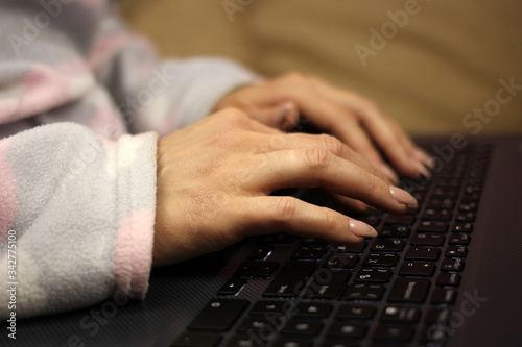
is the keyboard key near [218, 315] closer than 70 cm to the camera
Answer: Yes
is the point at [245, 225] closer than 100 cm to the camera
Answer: Yes
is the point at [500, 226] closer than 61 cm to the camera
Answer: Yes
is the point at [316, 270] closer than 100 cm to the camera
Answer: Yes
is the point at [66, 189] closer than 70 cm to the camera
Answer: Yes
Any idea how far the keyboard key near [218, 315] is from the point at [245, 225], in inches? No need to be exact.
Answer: Approx. 2 in
